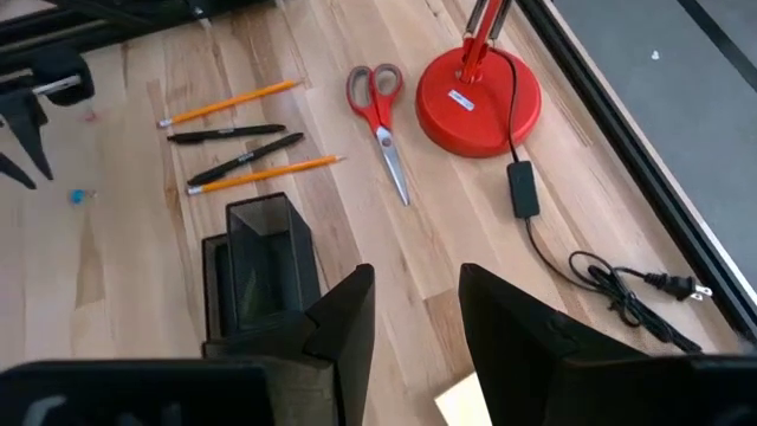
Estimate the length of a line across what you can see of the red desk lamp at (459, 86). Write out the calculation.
Physical size ≈ 13.9 cm
Opposite edges: (417, 100), (526, 65)
Size in pixels = sqrt((526 - 417)^2 + (100 - 65)^2) = 114 px
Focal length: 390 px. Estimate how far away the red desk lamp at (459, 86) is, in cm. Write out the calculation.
Depth = focal length * physical size / size in pixels = 390 * 13.9 / 114 = 47.6 cm
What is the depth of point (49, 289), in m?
0.408
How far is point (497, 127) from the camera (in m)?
0.436
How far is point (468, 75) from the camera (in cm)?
43.4
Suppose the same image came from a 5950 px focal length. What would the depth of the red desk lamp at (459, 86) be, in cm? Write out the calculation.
Depth = focal length * physical size / size in pixels = 5950 * 13.9 / 114 = 725.5 cm
